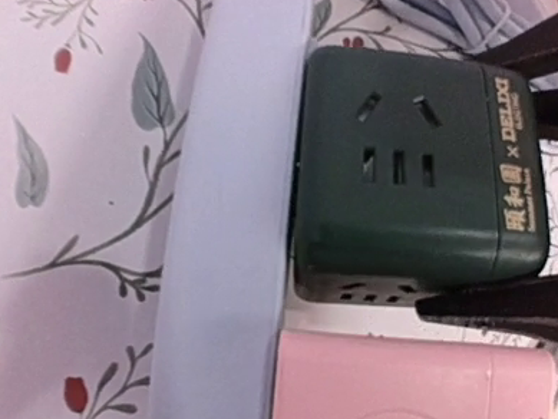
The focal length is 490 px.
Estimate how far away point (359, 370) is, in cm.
9.1
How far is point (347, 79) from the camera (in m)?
0.107
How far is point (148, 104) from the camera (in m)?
0.142
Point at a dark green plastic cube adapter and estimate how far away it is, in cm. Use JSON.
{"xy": [422, 187], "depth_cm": 10.0}
